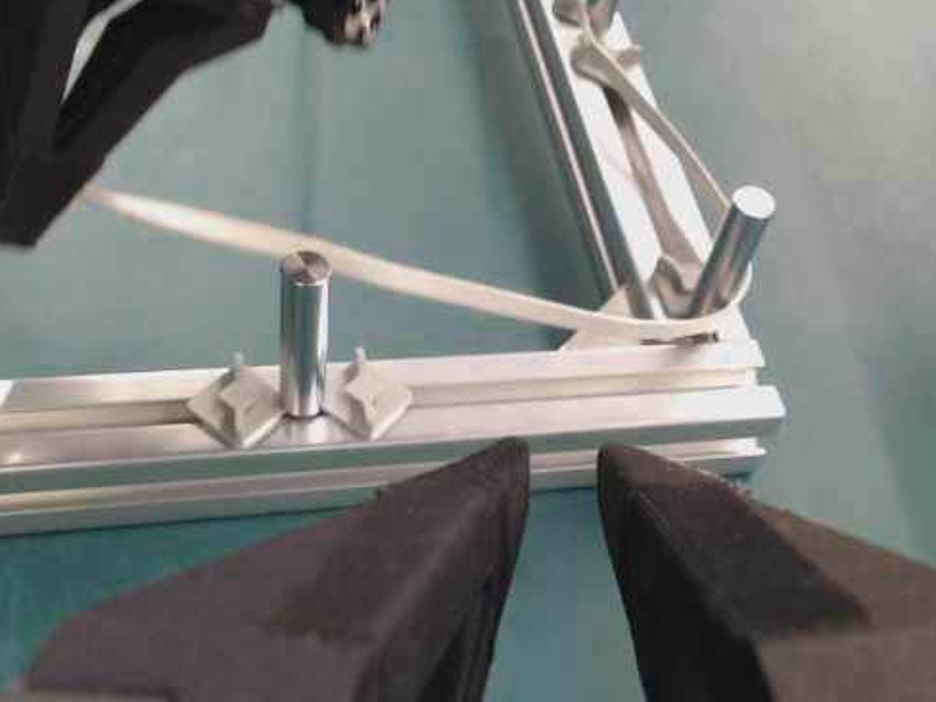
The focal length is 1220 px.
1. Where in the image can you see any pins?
(302, 330)
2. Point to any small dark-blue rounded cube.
No small dark-blue rounded cube in this image.
